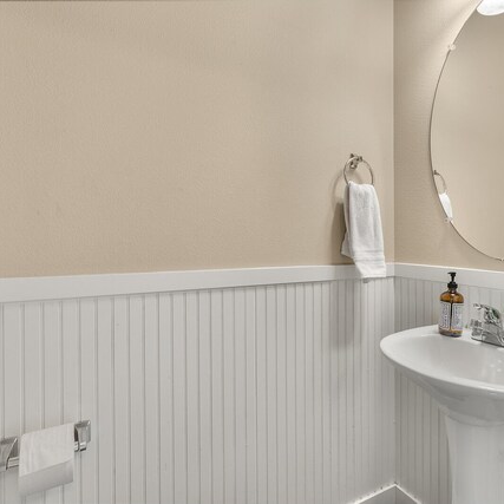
1. the depth at the amber soap dispenser bottle located at (451, 311)?
A) 121.5 cm
B) 58.1 cm
A) 121.5 cm
2. camera to the chrome toilet paper holder located at (14, 451) distance pls
A) 94.7 cm
B) 188.7 cm
A) 94.7 cm
3. What depth would a depth sensor at the camera report for pixel (74, 203)?
A) 22.0 cm
B) 10.2 cm
C) 47.3 cm
D) 101.8 cm
D) 101.8 cm
4. Next: the white toilet paper roll located at (45, 459) or pixel (243, 420), which is closer to the camera?
A) pixel (243, 420)
B) the white toilet paper roll located at (45, 459)
B) the white toilet paper roll located at (45, 459)
5. Report the depth value at the white hand towel located at (364, 230).
A) 264.3 cm
B) 133.6 cm
C) 95.0 cm
D) 187.9 cm
B) 133.6 cm
6. So how far away from us is pixel (89, 203) in this picture?
A) 103.0 cm
B) 70.1 cm
C) 151.5 cm
A) 103.0 cm
7. In this picture, how far from the camera is pixel (91, 390)?
A) 103.1 cm
B) 189.5 cm
A) 103.1 cm
